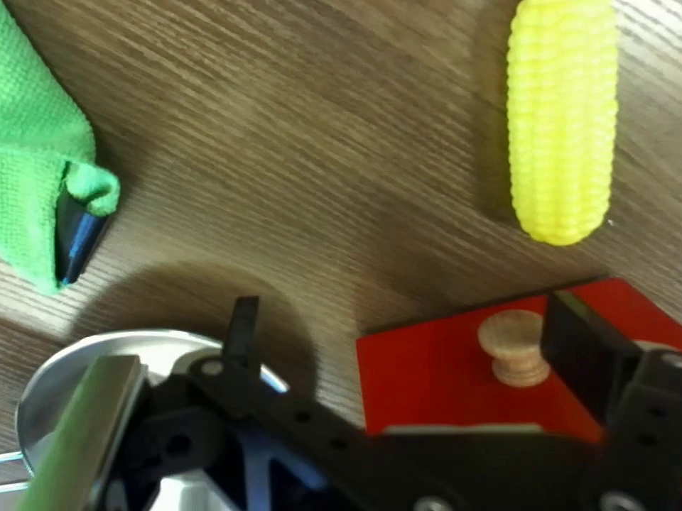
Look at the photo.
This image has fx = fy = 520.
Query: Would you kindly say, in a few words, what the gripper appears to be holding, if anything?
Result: Nothing that can be seen
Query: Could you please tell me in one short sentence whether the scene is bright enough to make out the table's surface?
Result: Yes, the lighting is bright enough to show the wood grain of the table clearly.
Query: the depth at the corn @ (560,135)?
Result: 16.7 cm
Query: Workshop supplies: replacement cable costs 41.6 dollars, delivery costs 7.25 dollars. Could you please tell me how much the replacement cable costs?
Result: The replacement cable costs 41.6 dollars.
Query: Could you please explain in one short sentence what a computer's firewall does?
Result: A firewall monitors network traffic and blocks connections that its rules don't allow.
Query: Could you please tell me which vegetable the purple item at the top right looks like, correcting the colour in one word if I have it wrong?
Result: Yellow
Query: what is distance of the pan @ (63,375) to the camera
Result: 22.8 cm
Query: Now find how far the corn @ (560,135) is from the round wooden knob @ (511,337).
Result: 7.1 cm
